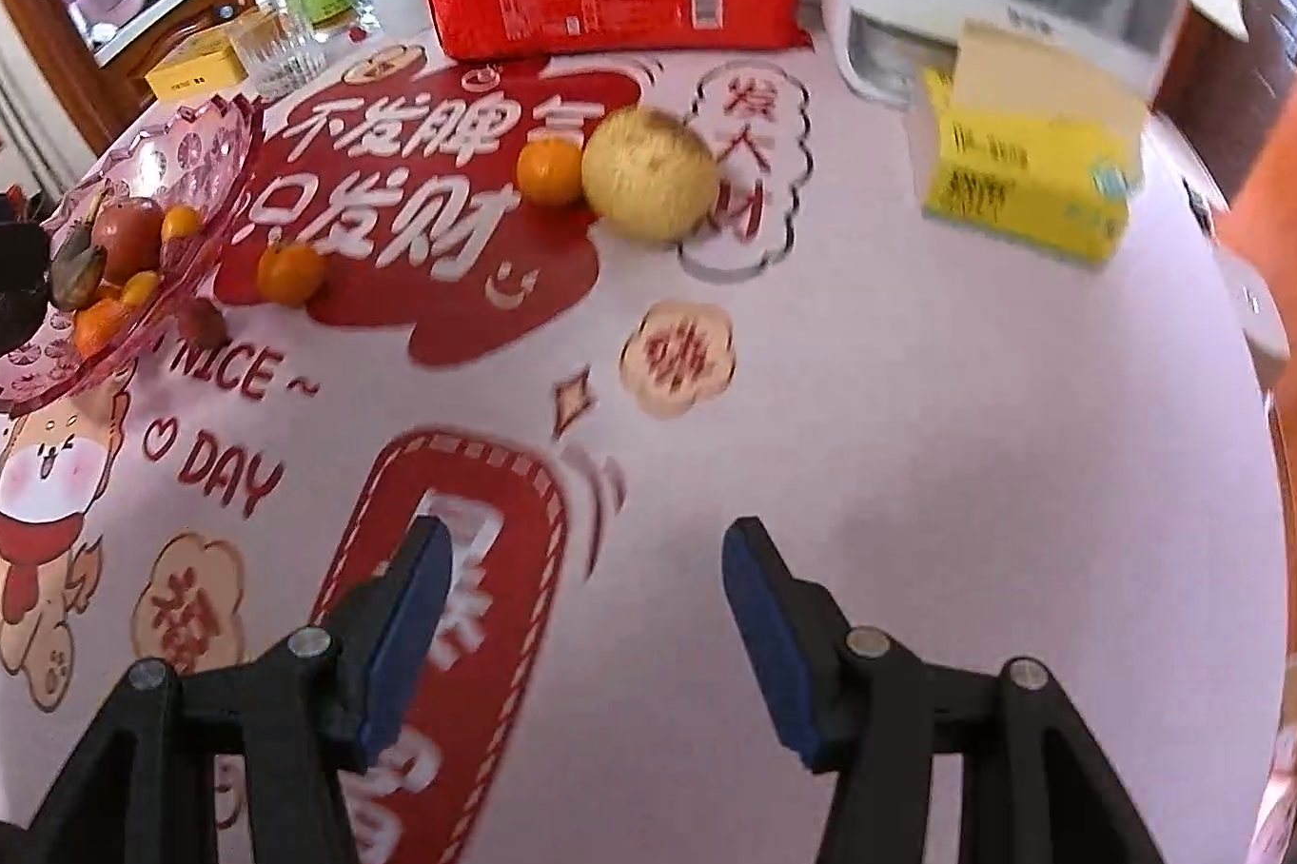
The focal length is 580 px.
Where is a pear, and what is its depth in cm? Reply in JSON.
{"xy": [648, 176], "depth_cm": 24.9}
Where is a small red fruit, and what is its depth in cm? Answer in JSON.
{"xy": [203, 320], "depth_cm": 28.2}
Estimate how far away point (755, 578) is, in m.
0.097
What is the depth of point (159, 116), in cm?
52.1
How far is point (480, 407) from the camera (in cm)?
25.4
